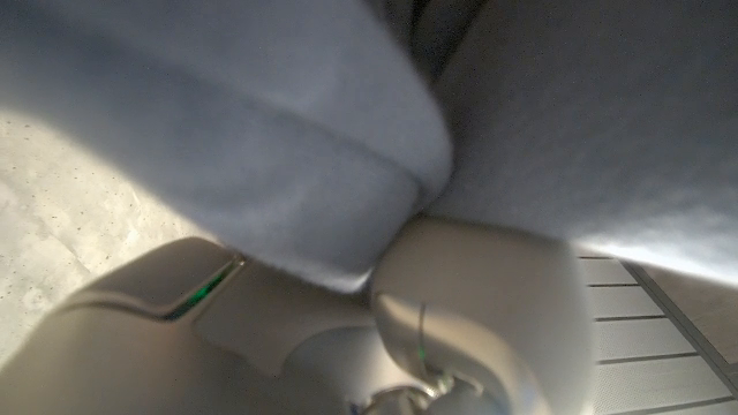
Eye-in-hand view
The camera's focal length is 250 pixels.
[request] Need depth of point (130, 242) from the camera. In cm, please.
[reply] 65.2 cm
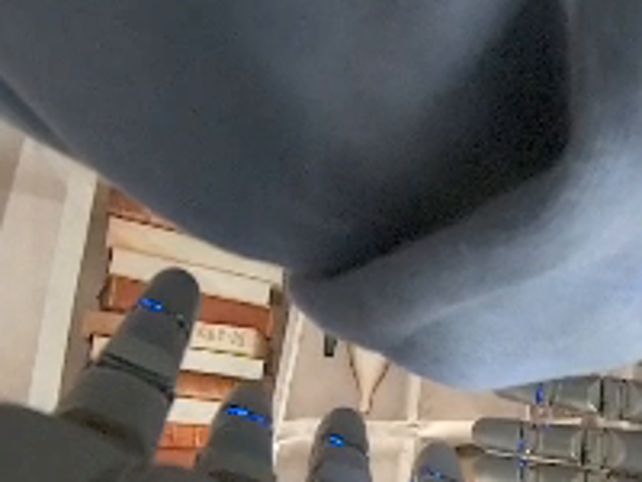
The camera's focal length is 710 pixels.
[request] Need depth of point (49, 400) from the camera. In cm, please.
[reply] 48.9 cm
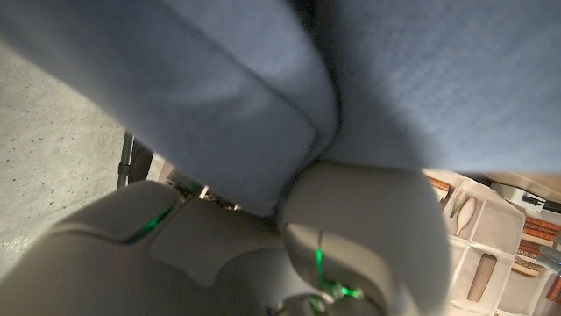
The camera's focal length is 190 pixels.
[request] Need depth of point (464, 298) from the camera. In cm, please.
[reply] 68.0 cm
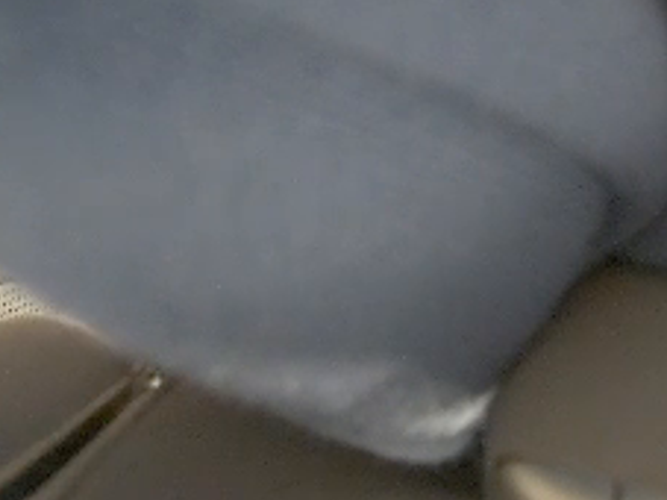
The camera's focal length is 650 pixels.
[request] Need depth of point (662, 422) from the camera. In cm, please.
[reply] 4.9 cm
